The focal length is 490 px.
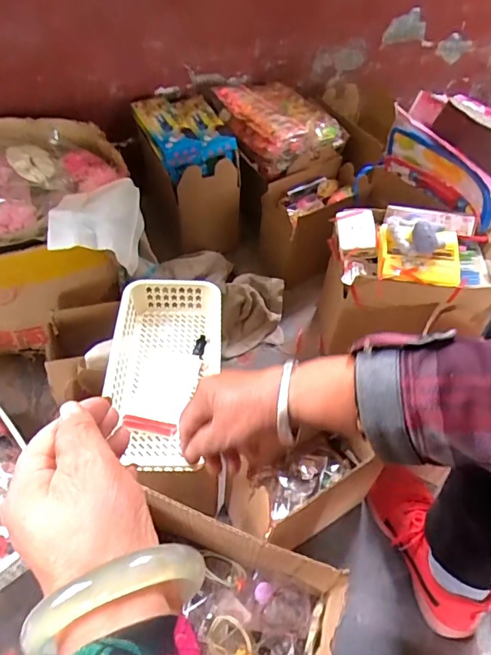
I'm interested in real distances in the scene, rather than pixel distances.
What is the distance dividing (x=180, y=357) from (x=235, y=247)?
1.549ft

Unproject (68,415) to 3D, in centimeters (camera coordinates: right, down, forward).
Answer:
(-9.4, 4.7, 26.0)

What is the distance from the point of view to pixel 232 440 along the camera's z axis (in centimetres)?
37.4

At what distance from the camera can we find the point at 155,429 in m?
0.56

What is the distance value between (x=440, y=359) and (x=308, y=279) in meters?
0.66

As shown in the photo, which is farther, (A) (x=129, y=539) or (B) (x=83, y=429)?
(B) (x=83, y=429)

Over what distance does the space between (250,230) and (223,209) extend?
86 mm

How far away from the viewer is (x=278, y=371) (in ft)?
1.23

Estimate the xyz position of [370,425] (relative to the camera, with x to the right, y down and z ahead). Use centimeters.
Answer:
(8.8, 6.9, 34.1)

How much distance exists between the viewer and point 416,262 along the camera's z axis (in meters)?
0.70

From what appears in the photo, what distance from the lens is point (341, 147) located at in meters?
1.00

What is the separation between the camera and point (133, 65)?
3.338 feet

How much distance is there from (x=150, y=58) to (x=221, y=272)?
477 millimetres

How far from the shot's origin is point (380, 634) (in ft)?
2.01

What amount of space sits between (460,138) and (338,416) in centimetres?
64.4

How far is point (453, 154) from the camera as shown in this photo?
0.75 m

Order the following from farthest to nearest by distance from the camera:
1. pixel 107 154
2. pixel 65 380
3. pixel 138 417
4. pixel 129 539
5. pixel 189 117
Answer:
pixel 189 117 → pixel 107 154 → pixel 65 380 → pixel 138 417 → pixel 129 539

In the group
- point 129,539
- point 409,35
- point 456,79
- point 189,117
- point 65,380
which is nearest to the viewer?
point 129,539

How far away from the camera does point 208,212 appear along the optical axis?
97.2 centimetres

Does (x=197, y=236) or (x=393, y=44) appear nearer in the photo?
(x=197, y=236)

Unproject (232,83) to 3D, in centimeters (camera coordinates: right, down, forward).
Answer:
(-2.9, -53.8, 107.3)

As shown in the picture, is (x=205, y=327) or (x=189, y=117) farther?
(x=189, y=117)

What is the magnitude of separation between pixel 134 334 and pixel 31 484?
456 millimetres
